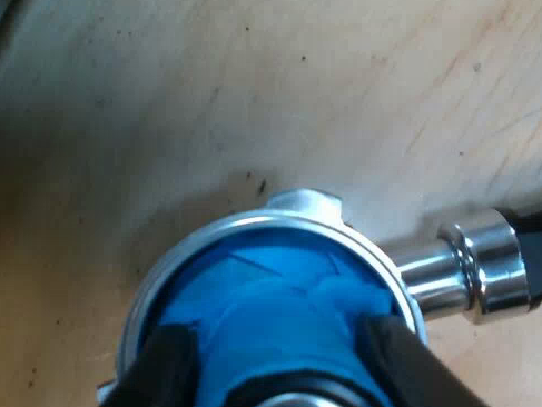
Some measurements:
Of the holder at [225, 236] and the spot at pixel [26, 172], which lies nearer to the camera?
Going with the holder at [225, 236].

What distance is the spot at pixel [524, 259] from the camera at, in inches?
Roughly 6.0 in.

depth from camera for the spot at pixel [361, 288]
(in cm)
12.4 cm or so.

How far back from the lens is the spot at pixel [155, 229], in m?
About 0.164 m from the camera.

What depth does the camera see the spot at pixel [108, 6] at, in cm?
Maybe 16.1 cm.

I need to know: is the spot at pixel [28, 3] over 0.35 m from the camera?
No

